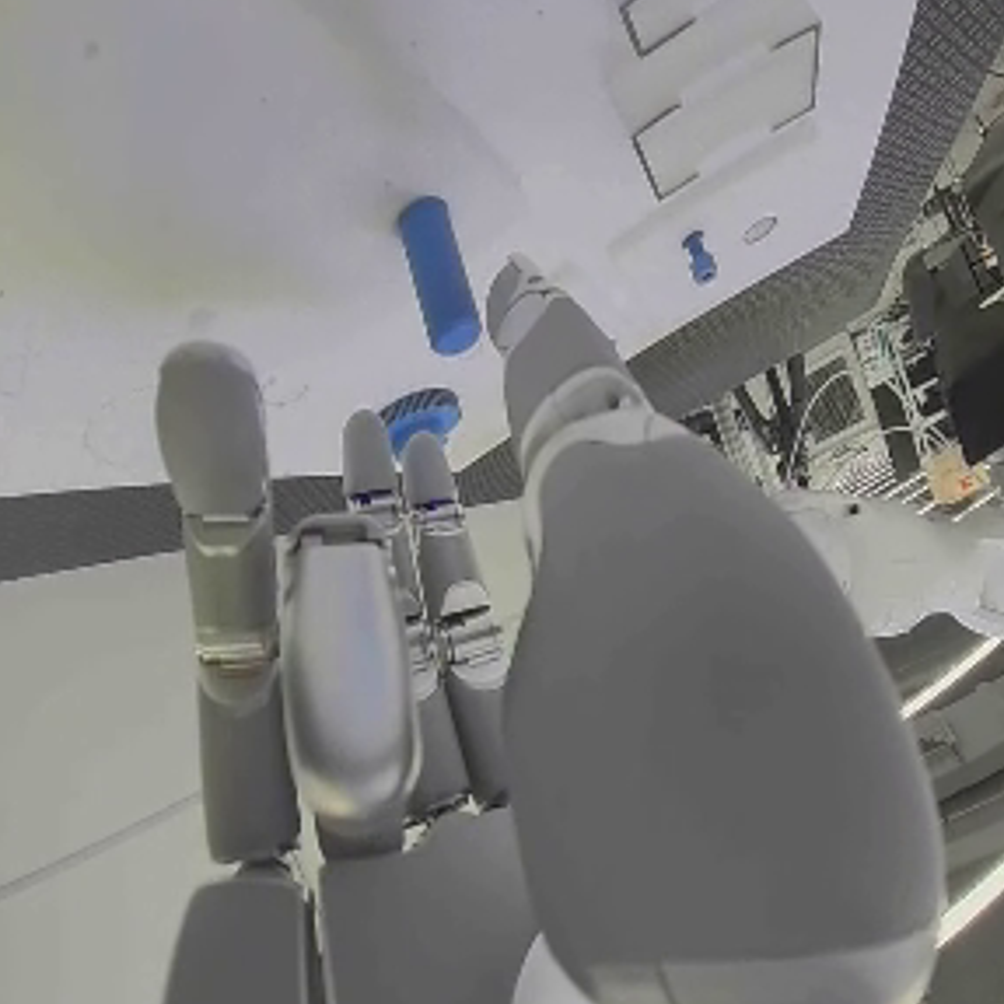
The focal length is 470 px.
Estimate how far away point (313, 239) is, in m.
0.125
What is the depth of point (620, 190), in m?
0.175
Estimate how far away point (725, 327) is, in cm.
40.5
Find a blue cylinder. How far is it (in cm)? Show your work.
Location: (428, 236)
Edge pixels: (420, 201), (459, 350)
Size in pixels = sqrt((459 - 420)^2 + (350 - 201)^2) = 154 px
Physical size: about 4.3 cm
Depth = focal length * physical size / size in pixels = 470 * 4.3 / 154 = 13.1 cm
